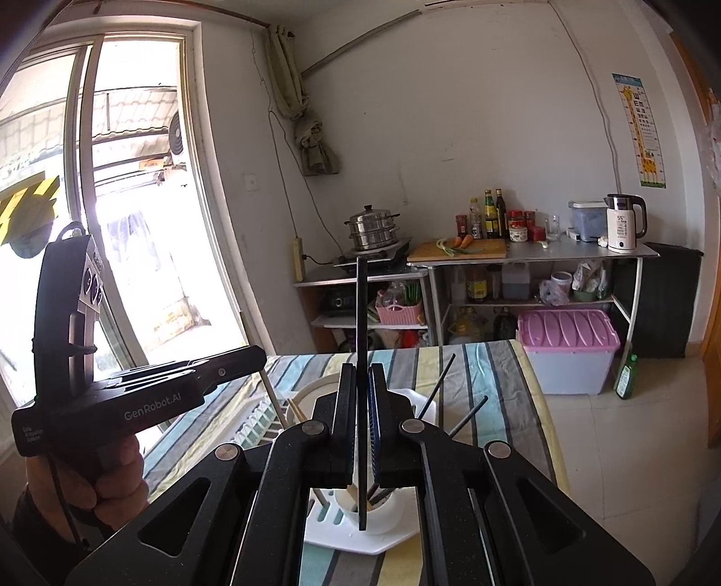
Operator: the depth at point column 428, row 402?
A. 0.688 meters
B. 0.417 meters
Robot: B
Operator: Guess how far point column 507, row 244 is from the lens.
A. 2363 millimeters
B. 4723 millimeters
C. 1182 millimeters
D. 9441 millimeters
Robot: C
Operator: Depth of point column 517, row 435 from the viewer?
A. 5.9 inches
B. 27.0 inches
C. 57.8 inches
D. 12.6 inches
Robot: D
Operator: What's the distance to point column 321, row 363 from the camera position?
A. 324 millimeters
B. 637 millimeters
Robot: B
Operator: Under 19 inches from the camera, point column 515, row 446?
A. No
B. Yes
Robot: B
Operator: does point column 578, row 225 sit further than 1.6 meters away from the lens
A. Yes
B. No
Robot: B
